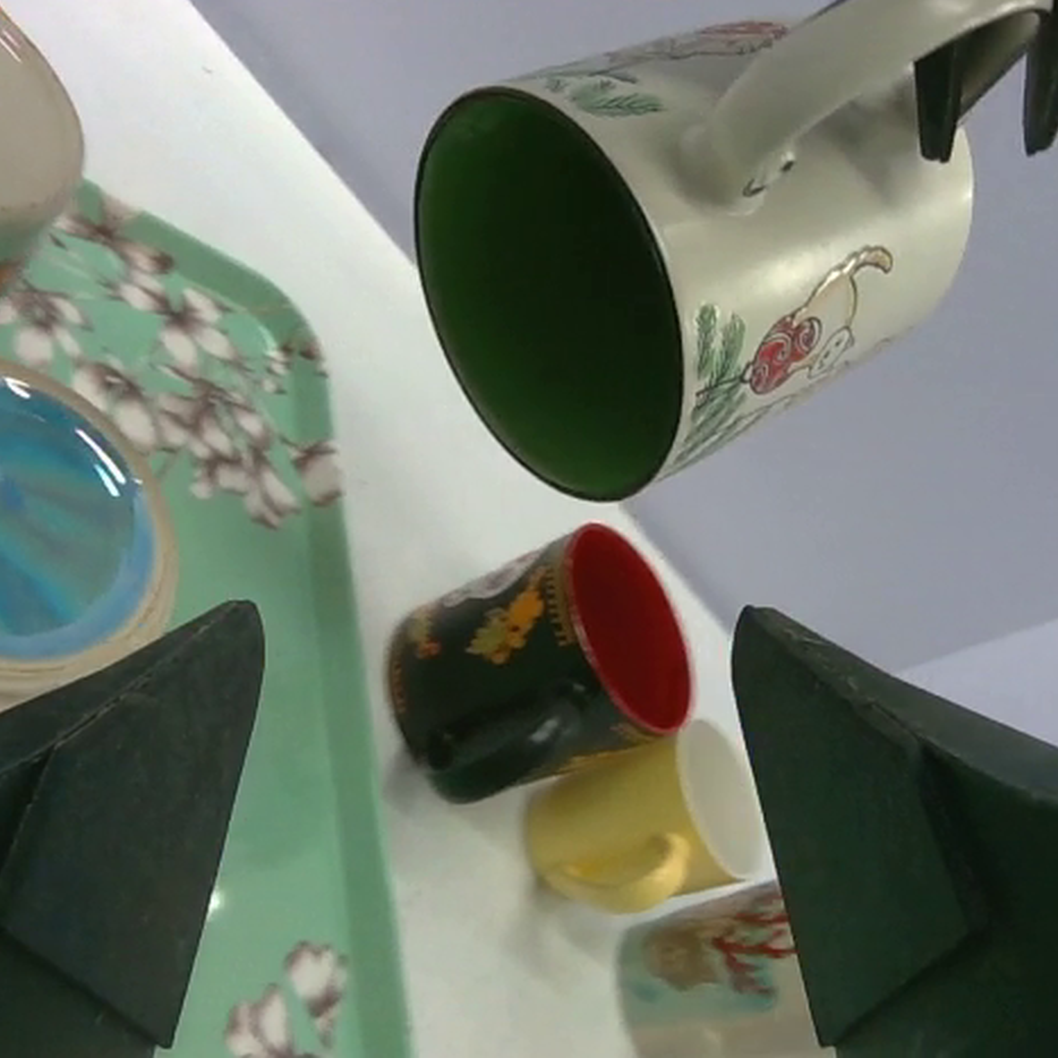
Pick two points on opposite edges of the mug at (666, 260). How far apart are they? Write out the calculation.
Physical size: about 14.1 cm
Edges: (436, 326), (969, 174)
Size in the image = sqrt((969 - 436)^2 + (326 - 174)^2) = 554 px
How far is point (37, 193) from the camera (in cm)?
19.0
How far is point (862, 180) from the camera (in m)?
0.197
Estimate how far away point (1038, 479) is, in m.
0.681
